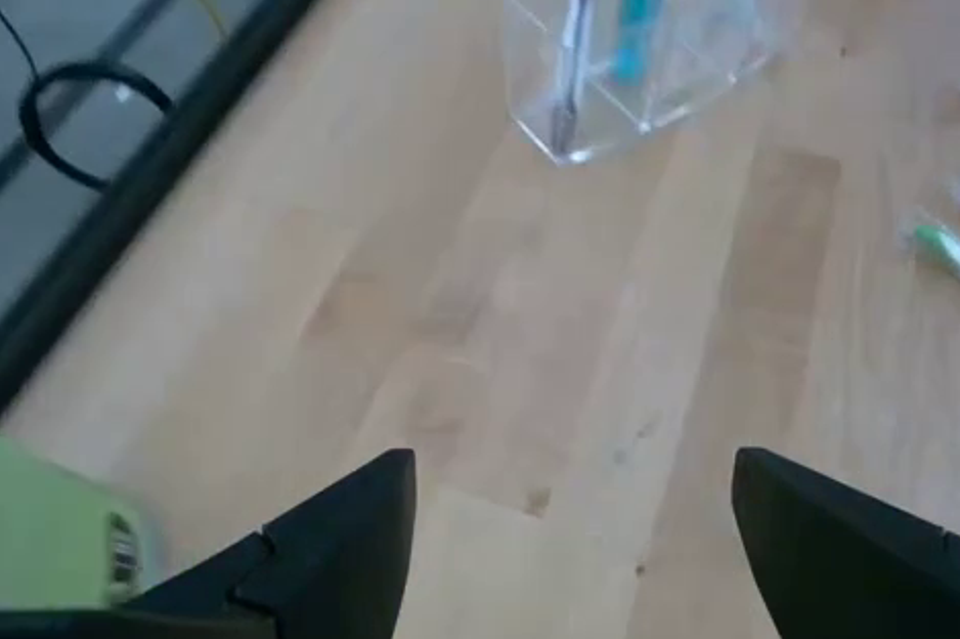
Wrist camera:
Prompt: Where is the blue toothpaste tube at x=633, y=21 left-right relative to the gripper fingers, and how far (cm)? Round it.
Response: right by 6 centimeters

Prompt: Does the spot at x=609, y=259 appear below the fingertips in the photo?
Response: no

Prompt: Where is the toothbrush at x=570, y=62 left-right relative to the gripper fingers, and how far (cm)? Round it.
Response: right by 2 centimeters

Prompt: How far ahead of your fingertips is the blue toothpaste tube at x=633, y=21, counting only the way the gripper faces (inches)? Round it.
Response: roughly 12 inches

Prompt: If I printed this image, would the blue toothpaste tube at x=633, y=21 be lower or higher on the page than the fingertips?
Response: higher

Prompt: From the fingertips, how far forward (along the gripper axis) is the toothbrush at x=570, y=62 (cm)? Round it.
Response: roughly 28 centimeters

